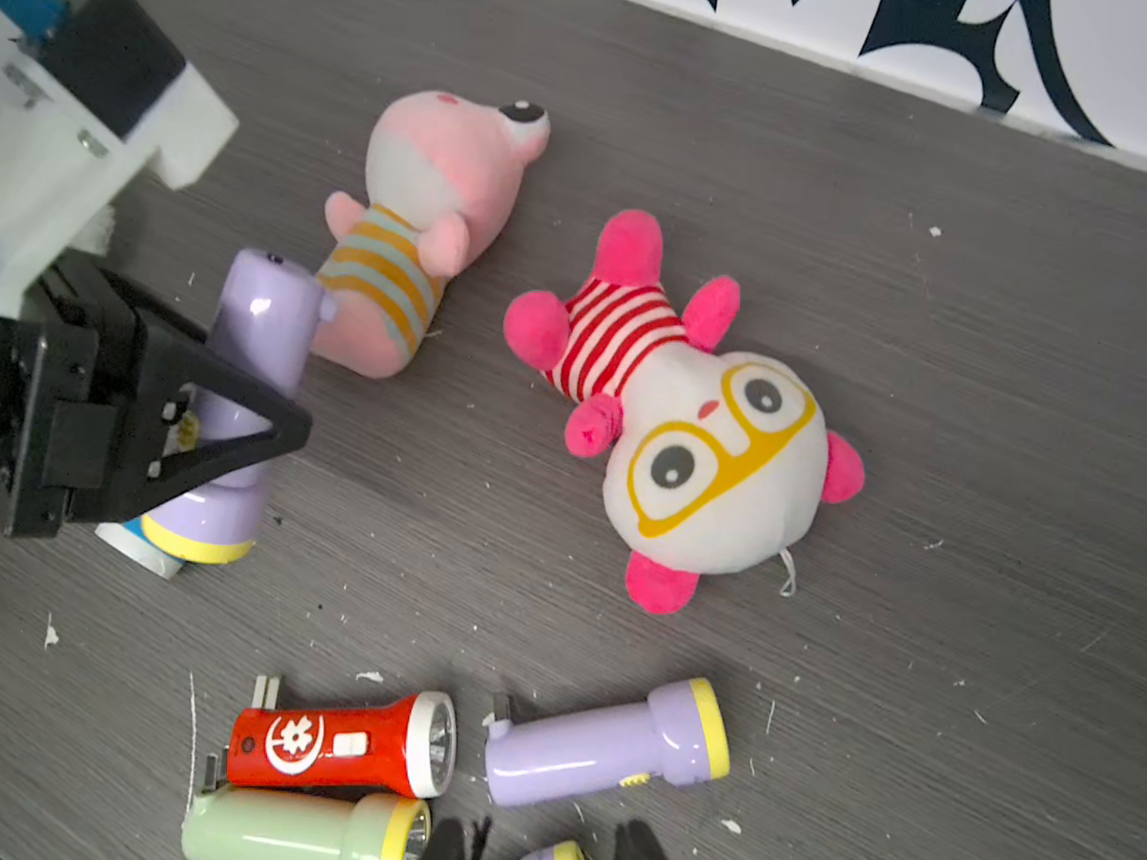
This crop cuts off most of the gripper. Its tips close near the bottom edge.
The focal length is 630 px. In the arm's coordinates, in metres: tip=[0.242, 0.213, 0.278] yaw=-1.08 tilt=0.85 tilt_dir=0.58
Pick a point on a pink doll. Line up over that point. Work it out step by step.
Pink doll: at (730, 462)
Going straight down, the gripper lands at: (607, 788)
Offset right in the image ~ 0.064 m
Offset up in the image ~ 0.137 m
Image right, in the arm's axes = (cos(yaw), sin(yaw)) = (cos(-1.08), sin(-1.08)) = (0.471, -0.882)
Image up, in the arm's axes = (-sin(yaw), cos(yaw)) = (0.882, 0.471)
Move = offset right * image right + offset up * image up = 0.064 * (0.471, -0.882) + 0.137 * (0.882, 0.471) = (0.151, 0.008) m
Target = tip + move = (0.242, 0.213) + (0.151, 0.008) = (0.393, 0.221) m
Distance to move = sqrt(0.151**2 + 0.008**2) = 0.151 m
Lined up before moving (within 0.02 m)? 0.151 >= 0.02, so no
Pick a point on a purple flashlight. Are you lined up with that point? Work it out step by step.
Purple flashlight: at (585, 752)
Going straight down, the gripper lands at: (607, 788)
Offset right in the image ~ -0.010 m
Offset up in the image ~ 0.015 m
Image right, in the arm's axes = (cos(yaw), sin(yaw)) = (cos(-1.08), sin(-1.08)) = (0.471, -0.882)
Image up, in the arm's axes = (-sin(yaw), cos(yaw)) = (0.882, 0.471)
Move = offset right * image right + offset up * image up = -0.010 * (0.471, -0.882) + 0.015 * (0.882, 0.471) = (0.009, 0.016) m
Target = tip + move = (0.242, 0.213) + (0.009, 0.016) = (0.251, 0.229) m
Distance to move = sqrt(0.009**2 + 0.016**2) = 0.018 m
Lined up (within 0.02 m)? 0.018 < 0.02, so yes
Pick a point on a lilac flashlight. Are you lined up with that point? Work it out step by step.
Lilac flashlight: at (278, 304)
Going straight down, the gripper lands at: (607, 788)
Offset right in the image ~ -0.119 m
Offset up in the image ~ 0.164 m
Image right, in the arm's axes = (cos(yaw), sin(yaw)) = (cos(-1.08), sin(-1.08)) = (0.471, -0.882)
Image up, in the arm's axes = (-sin(yaw), cos(yaw)) = (0.882, 0.471)
Move = offset right * image right + offset up * image up = -0.119 * (0.471, -0.882) + 0.164 * (0.882, 0.471) = (0.089, 0.182) m
Target = tip + move = (0.242, 0.213) + (0.089, 0.182) = (0.331, 0.395) m
Distance to move = sqrt(0.089**2 + 0.182**2) = 0.203 m
Lined up (within 0.02 m)? 0.203 >= 0.02, so no
